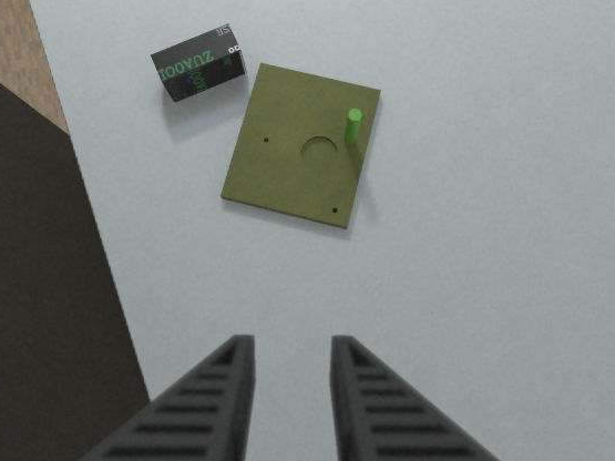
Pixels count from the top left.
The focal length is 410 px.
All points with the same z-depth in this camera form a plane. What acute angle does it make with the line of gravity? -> 78°
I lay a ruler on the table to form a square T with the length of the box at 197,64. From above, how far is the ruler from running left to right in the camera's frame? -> 67°
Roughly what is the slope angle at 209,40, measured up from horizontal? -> 0°
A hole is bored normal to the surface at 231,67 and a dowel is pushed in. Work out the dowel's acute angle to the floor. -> 0°
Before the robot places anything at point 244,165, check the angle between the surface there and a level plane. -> 0°
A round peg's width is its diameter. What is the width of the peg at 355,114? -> 0.4 inches
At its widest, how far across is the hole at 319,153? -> 1.4 inches
